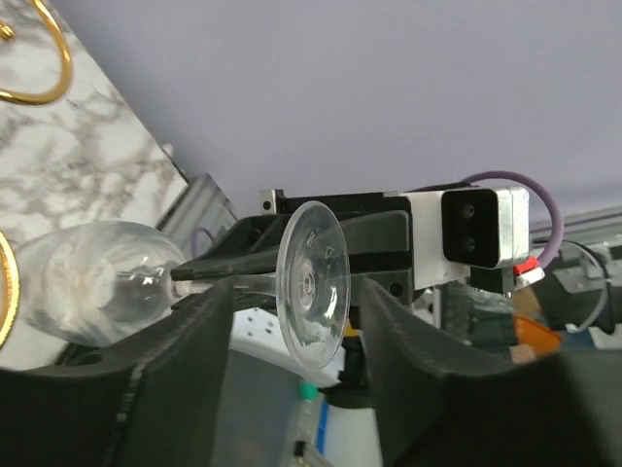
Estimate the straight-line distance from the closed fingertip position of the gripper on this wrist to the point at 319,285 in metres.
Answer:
0.01

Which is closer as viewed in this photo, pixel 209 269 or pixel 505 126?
pixel 209 269

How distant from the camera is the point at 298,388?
0.86 meters

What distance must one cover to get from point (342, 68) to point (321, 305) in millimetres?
468

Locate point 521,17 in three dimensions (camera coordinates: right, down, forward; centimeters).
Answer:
(25.1, -26.7, 45.7)

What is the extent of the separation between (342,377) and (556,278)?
43.0 cm

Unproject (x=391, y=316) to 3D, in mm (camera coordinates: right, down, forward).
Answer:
(20, 21, 101)

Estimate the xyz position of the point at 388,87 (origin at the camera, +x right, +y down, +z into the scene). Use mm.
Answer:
(106, -217, 546)

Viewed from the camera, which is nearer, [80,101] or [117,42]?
[80,101]

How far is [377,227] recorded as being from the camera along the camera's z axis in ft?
0.67

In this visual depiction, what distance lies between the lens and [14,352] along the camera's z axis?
0.39 m

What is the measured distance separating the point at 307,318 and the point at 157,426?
0.08m

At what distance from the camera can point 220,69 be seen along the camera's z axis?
1.879ft

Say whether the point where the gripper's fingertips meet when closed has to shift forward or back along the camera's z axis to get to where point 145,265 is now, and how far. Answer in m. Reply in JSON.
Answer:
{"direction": "forward", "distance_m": 0.039}

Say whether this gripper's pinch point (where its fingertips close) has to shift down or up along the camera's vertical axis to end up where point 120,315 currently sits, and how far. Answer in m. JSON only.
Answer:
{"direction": "down", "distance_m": 0.019}

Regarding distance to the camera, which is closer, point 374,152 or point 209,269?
point 209,269

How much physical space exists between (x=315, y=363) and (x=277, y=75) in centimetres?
51.0

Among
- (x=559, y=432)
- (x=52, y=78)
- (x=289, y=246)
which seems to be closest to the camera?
(x=559, y=432)

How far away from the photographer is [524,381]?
0.135 ft

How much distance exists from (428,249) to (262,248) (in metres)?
0.10

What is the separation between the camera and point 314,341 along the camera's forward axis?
151 millimetres

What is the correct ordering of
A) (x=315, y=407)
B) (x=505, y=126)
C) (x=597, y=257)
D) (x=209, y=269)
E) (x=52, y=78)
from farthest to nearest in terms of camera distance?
(x=315, y=407) > (x=597, y=257) > (x=505, y=126) > (x=52, y=78) > (x=209, y=269)

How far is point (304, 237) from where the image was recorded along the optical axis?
0.491 feet

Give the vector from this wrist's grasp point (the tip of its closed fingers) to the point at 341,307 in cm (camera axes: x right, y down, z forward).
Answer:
(1.9, 1.2, 2.0)

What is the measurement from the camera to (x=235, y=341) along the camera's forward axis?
18.37 inches

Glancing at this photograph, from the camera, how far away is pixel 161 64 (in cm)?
58.1

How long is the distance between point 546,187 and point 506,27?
0.27 meters
